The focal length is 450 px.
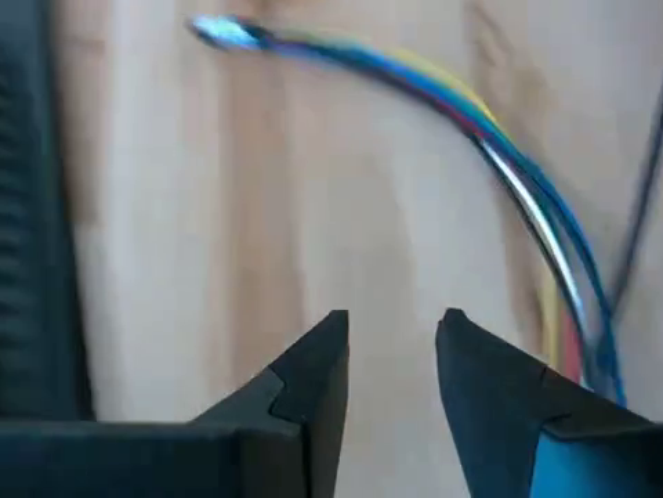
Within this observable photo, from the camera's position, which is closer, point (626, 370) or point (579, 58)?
point (626, 370)

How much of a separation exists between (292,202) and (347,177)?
0.025m

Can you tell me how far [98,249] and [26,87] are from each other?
92 millimetres

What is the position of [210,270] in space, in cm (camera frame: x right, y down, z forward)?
(-4.9, 0.9, 18.6)

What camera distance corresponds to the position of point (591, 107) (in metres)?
0.176

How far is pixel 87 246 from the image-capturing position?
0.199m

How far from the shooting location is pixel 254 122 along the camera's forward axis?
0.662 feet

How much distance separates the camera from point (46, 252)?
0.635 ft

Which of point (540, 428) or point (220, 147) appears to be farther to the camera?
point (220, 147)

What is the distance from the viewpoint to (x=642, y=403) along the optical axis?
5.73 inches

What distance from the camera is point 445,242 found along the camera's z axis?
172 millimetres

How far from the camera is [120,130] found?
213 millimetres

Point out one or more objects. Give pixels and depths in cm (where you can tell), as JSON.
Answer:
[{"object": "cables", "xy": [537, 208]}, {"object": "strips", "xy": [506, 163], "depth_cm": 17.6}]

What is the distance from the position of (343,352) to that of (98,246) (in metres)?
0.156

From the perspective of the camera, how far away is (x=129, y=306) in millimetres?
188

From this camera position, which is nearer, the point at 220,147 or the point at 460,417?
the point at 460,417

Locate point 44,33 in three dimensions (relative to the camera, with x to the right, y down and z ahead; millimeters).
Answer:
(-142, -107, 228)

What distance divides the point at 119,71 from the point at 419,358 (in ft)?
0.642
